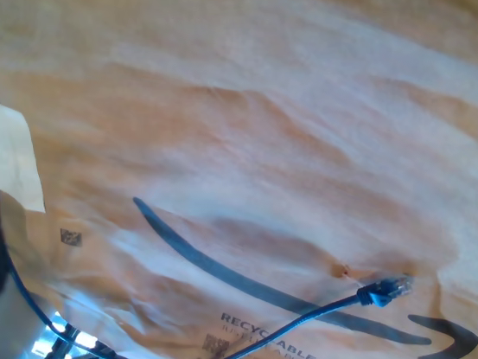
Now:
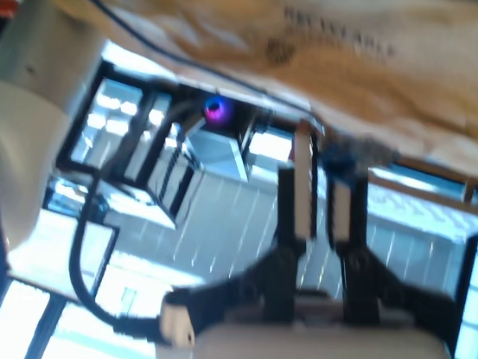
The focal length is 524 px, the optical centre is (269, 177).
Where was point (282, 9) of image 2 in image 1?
[219, 314]
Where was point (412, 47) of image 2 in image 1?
[326, 357]
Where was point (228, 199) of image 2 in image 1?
out of view
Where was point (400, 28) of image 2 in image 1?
[316, 342]
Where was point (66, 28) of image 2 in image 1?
[23, 303]
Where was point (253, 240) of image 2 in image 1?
out of view
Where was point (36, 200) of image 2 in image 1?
out of view
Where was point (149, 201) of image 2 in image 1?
out of view
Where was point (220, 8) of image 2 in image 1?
[167, 307]
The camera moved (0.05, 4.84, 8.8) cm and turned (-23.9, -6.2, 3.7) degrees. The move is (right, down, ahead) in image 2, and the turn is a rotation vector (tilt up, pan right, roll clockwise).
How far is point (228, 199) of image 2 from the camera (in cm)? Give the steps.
Match in image 1: out of view, so can't triangulate
Depth by eye ≈ 333.4 cm
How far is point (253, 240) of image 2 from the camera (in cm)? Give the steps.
Match in image 1: out of view, so can't triangulate
Depth by eye ≈ 328.2 cm
